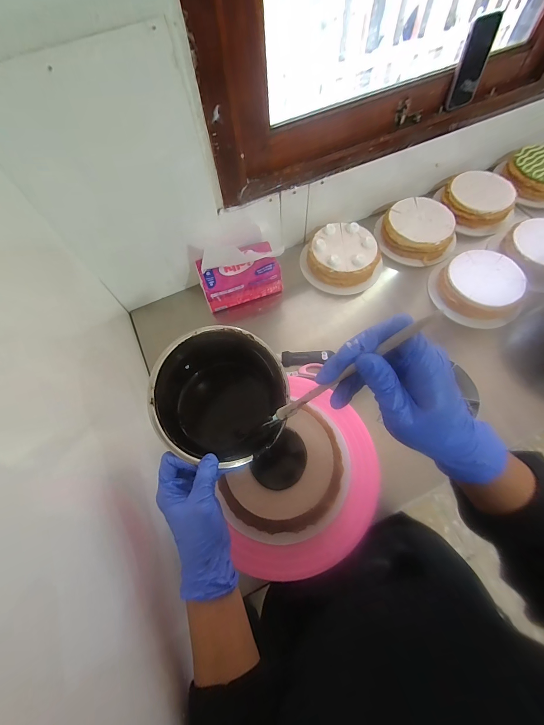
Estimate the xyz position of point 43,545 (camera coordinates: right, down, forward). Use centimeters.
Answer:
(-16.9, 13.5, 22.0)

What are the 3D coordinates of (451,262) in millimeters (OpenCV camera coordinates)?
(427, -239, 710)

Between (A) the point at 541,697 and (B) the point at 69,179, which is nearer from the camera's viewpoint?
(A) the point at 541,697

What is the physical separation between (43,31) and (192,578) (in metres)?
0.63

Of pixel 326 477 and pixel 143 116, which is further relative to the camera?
pixel 143 116

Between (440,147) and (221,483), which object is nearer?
(221,483)

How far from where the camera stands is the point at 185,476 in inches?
12.12

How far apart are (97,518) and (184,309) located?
1.822ft

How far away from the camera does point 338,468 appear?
0.41 meters

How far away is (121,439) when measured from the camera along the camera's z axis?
411 mm

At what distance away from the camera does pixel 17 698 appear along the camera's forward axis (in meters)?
0.16

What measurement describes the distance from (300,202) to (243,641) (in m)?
0.79

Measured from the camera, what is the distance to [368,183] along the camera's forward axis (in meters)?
0.78

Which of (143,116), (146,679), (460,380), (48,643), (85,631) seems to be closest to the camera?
(48,643)

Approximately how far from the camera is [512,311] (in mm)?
666

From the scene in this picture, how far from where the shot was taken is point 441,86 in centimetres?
63.7

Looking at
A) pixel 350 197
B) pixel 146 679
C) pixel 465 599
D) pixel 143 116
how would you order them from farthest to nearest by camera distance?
1. pixel 350 197
2. pixel 143 116
3. pixel 465 599
4. pixel 146 679

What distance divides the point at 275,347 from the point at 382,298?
1.014 feet

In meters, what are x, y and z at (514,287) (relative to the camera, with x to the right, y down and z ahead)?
(0.532, -0.165, 0.653)

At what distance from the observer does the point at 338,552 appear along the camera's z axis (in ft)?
1.33

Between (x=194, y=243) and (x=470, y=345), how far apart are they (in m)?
0.68

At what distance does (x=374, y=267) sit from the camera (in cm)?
73.2

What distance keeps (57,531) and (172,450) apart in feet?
0.35
